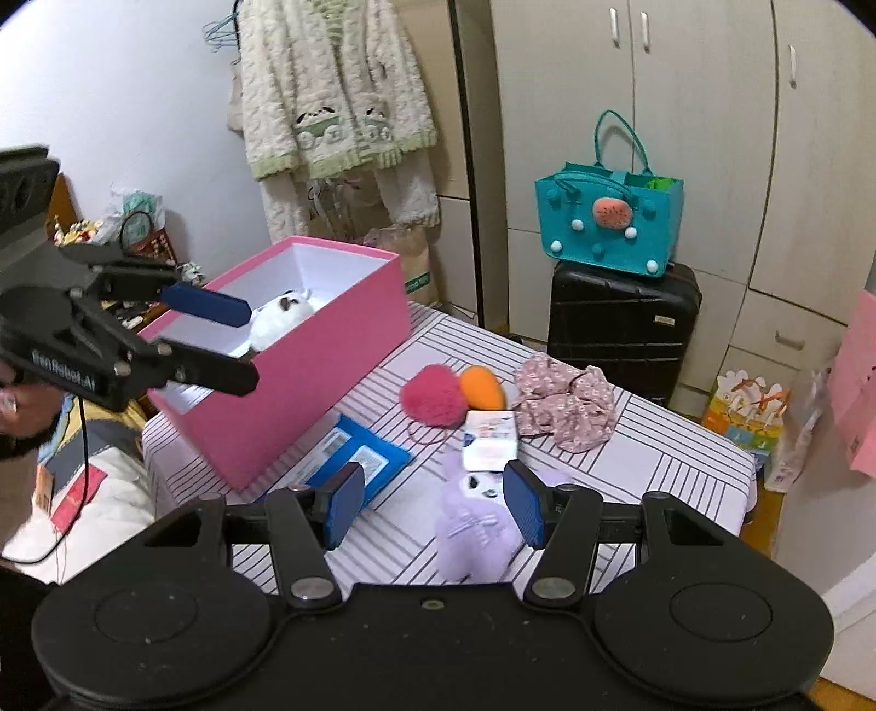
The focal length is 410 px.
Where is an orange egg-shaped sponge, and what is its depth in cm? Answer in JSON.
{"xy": [482, 388], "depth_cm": 37.0}
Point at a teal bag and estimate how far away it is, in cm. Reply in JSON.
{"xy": [606, 218], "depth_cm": 71.2}
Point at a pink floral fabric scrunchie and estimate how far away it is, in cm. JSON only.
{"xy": [564, 401], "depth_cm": 31.6}
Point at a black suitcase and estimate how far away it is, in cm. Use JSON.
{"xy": [628, 324], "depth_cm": 81.9}
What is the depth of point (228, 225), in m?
1.362
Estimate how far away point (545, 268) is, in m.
1.098
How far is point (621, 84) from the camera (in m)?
0.663
